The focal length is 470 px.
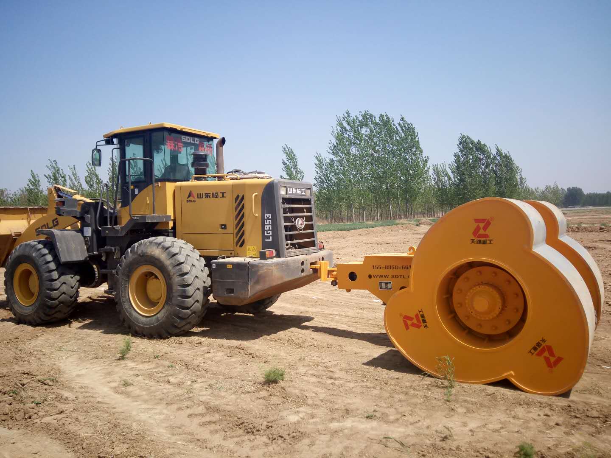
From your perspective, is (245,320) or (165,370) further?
(245,320)

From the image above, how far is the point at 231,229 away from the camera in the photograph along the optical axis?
7.20 metres

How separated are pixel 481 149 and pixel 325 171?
15782 millimetres

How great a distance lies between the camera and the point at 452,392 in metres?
4.48

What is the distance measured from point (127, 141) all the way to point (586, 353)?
24.0 ft

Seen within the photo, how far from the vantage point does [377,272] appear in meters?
6.14

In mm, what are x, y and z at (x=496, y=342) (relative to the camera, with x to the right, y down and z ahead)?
(1943, 1158, 4762)

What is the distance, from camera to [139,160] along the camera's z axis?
25.9ft

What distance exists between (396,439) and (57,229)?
7525mm

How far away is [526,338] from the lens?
4.41 m

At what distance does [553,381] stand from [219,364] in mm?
3665

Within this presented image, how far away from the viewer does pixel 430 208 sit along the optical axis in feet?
192

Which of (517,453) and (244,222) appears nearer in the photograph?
(517,453)

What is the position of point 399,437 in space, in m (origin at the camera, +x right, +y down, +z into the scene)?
(0.74, 1.63, 3.67)

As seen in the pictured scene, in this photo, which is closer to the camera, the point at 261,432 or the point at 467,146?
the point at 261,432

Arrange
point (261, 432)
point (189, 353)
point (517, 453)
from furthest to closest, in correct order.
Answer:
point (189, 353), point (261, 432), point (517, 453)

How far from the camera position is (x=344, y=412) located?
417 centimetres

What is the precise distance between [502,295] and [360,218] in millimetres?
45618

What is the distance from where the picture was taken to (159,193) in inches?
302

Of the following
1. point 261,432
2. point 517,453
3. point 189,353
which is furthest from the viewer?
point 189,353

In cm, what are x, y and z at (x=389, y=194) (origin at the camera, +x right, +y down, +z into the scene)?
(823, -335, 4600)

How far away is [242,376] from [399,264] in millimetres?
2346

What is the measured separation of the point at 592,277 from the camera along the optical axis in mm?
5605
